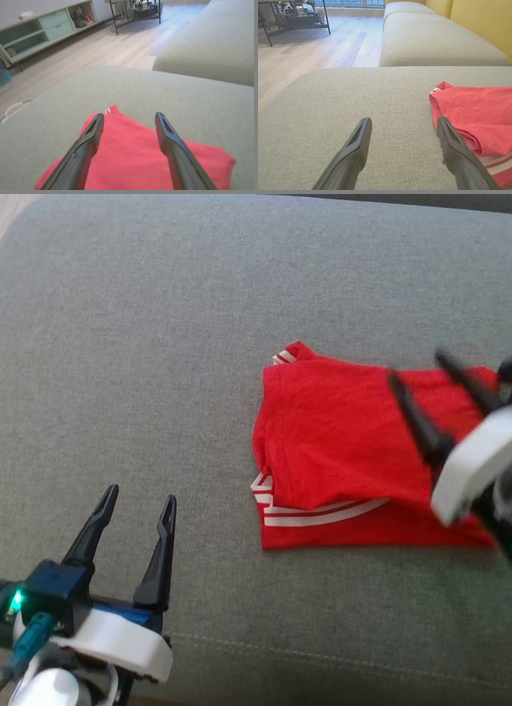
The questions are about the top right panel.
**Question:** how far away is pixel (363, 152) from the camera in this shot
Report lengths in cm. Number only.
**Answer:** 8.5

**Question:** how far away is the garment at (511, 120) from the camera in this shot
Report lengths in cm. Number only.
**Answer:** 21.8

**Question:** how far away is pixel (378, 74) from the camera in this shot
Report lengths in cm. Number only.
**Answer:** 44.2

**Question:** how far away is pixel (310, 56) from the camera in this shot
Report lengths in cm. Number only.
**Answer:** 162.5

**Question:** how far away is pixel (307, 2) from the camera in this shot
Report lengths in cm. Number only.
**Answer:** 267.4

